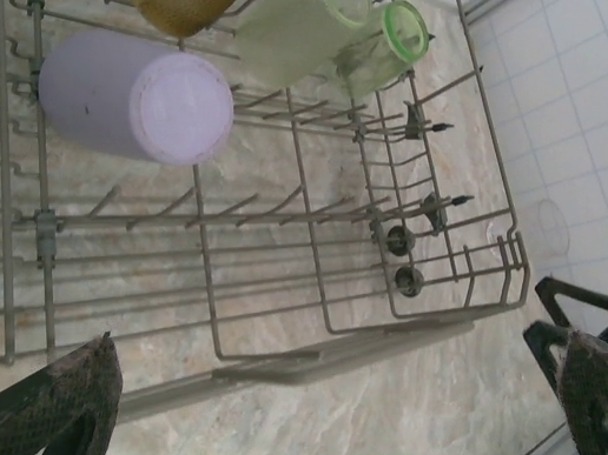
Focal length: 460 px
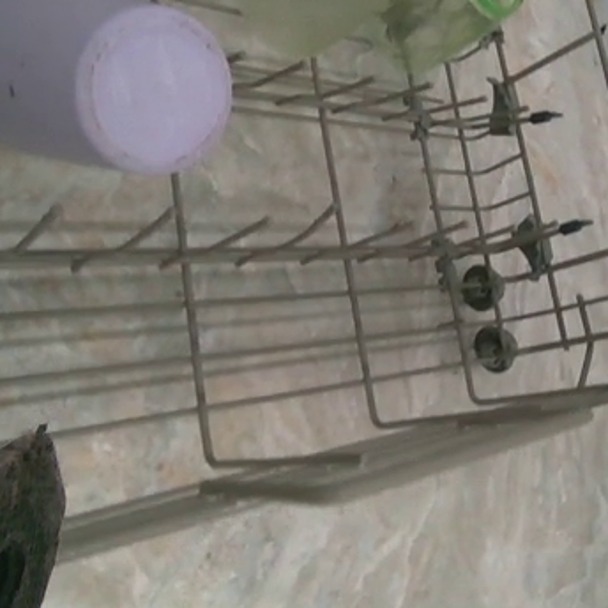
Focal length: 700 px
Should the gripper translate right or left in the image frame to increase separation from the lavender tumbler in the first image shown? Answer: Right.
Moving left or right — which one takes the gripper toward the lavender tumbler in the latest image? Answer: Left.
